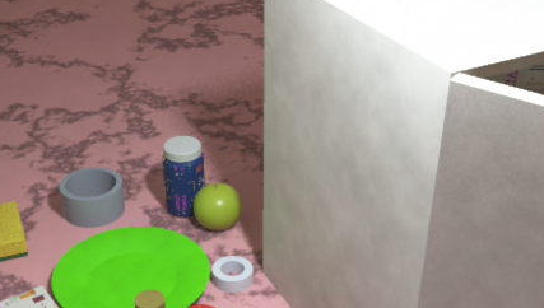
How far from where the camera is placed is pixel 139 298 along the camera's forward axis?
0.773 meters

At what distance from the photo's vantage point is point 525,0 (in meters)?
0.761

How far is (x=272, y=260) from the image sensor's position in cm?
103.0

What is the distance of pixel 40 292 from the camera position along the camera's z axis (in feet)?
3.267

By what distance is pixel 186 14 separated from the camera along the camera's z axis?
1.910 m

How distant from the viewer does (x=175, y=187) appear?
1.148 meters

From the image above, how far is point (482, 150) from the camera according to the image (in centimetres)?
62.4

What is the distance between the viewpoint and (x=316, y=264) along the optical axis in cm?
91.3

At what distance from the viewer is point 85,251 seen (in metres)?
1.082
